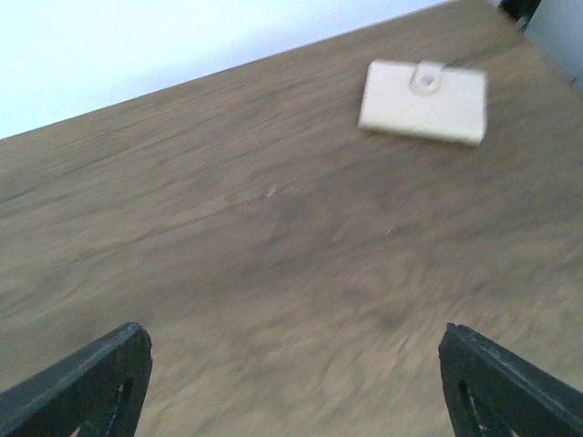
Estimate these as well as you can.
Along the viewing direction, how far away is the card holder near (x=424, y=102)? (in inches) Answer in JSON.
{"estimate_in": 12.6}
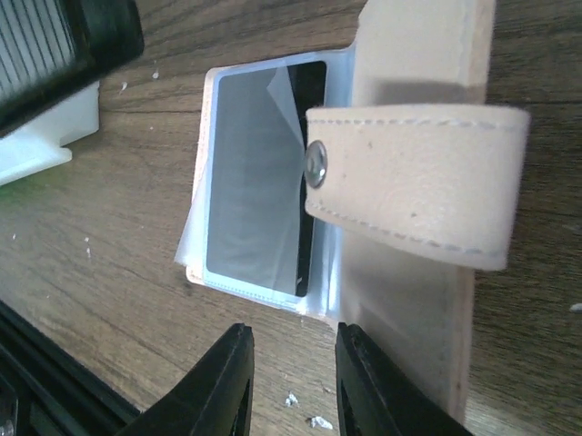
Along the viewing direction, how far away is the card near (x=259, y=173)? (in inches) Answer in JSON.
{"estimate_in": 5.5}
